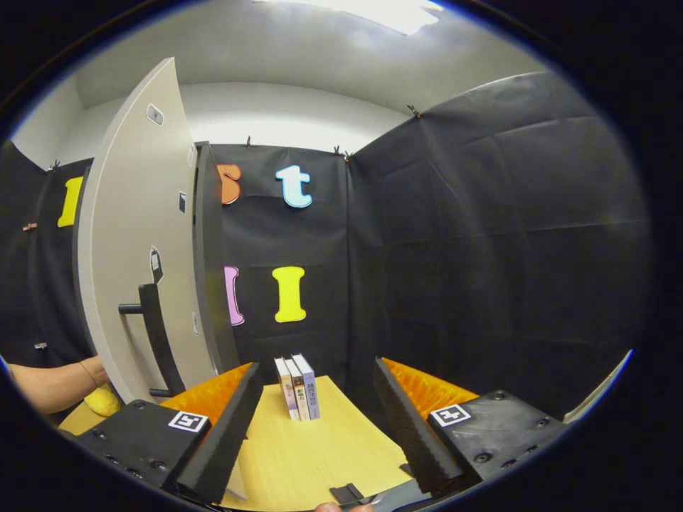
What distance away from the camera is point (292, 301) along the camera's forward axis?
0.958 meters

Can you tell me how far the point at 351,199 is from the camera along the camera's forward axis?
1.102 meters

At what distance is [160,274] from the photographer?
0.209 metres

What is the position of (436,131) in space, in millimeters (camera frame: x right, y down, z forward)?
(361, -508, 661)

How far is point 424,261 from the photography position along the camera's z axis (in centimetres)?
72.9

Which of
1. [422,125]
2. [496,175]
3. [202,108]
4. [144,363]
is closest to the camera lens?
[144,363]

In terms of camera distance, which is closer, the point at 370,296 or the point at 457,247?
the point at 457,247

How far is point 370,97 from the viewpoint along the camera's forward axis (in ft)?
5.351

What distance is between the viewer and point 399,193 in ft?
2.749

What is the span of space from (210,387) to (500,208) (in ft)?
2.290

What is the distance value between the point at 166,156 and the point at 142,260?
17.9 centimetres

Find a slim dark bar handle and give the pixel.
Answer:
(156,334)

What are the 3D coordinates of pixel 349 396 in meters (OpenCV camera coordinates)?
(0.069, 0.826, 0.979)

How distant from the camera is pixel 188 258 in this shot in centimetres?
33.6

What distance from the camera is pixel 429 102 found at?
1.627 m

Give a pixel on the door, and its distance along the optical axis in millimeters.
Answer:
[138,235], 157 millimeters

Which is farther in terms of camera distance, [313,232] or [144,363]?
[313,232]

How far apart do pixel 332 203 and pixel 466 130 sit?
72.1 centimetres

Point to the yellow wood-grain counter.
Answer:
(311, 455)

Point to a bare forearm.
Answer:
[58, 384]

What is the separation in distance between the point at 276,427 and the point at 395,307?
63.3cm
